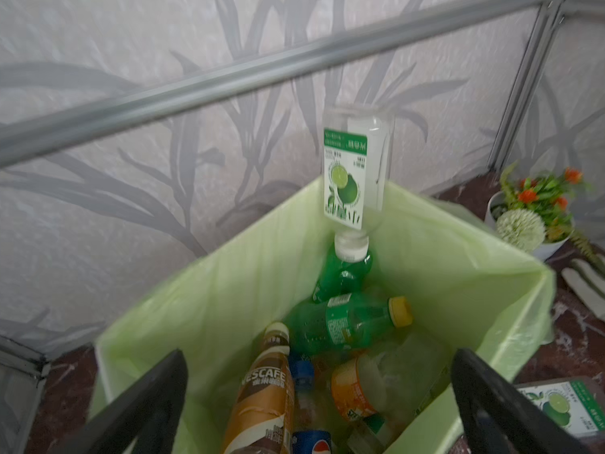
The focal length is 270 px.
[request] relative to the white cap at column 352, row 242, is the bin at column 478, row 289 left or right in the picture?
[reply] Right
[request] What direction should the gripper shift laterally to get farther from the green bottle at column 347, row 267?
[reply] Left
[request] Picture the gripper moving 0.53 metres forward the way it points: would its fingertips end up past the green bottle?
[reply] Yes
